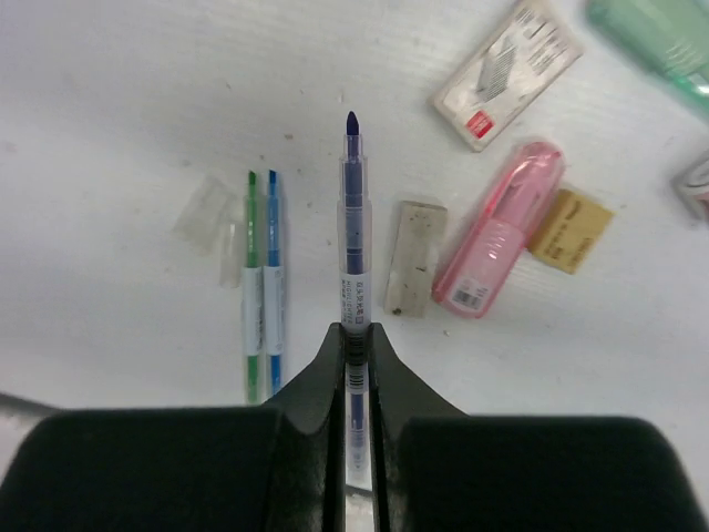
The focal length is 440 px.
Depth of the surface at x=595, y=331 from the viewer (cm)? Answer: ~21.8 cm.
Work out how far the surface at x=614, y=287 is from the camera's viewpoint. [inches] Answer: ~8.3 in.
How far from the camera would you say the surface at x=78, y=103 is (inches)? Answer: ~7.6 in.
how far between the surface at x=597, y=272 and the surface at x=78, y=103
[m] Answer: ~0.253 m.
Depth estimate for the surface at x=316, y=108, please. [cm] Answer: ~19.0 cm.
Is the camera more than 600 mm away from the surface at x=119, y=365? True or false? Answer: False.
